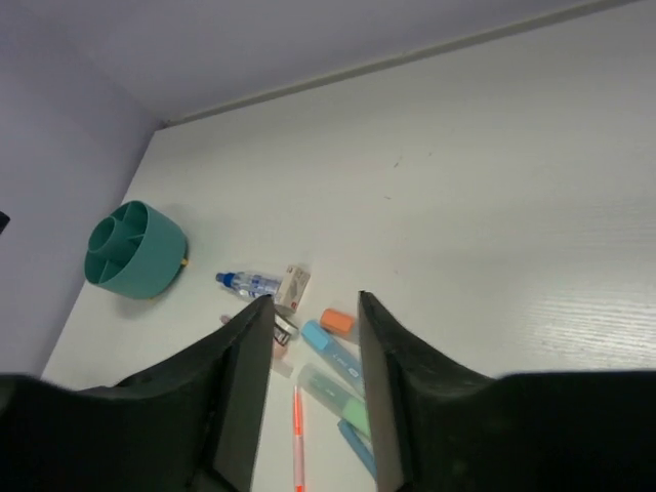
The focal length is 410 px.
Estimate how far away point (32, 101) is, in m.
0.748
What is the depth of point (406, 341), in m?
0.096
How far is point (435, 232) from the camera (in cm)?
46.6
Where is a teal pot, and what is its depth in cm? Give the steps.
Location: (134, 249)
Endpoints: (95, 227), (174, 280)
Span in the image = √((174 − 95)² + (280 − 227)²) = 95 px
Real span ≈ 14.7 cm
Depth = focal length × real span / span in the image = 410 × 14.7 / 95 = 63.4 cm
